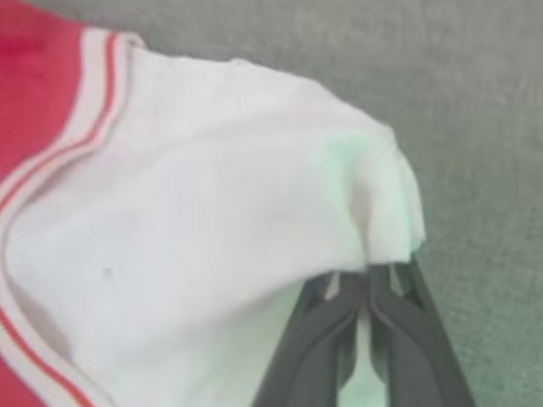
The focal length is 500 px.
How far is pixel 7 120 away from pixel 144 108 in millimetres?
56

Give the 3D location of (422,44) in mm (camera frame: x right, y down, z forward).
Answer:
(55, -58, 174)

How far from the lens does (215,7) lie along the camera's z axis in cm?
19.3

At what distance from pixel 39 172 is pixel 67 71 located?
0.129 ft

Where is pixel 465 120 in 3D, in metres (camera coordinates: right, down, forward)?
(0.068, -0.028, 0.167)

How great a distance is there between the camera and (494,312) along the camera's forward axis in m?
0.158

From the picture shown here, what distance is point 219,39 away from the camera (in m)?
0.190

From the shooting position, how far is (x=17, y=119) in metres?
0.203

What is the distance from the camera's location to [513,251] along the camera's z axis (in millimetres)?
159

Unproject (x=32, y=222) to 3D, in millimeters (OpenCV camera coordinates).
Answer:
(-82, 6, 191)

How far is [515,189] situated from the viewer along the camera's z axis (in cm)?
16.1

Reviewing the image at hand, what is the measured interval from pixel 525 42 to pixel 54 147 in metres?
0.177

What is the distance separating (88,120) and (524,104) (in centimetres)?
15.7

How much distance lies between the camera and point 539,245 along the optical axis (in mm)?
157

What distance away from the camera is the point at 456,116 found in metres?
0.168

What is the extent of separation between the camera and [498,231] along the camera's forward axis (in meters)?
0.160

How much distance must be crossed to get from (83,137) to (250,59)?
0.218ft

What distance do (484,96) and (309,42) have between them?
0.067 m
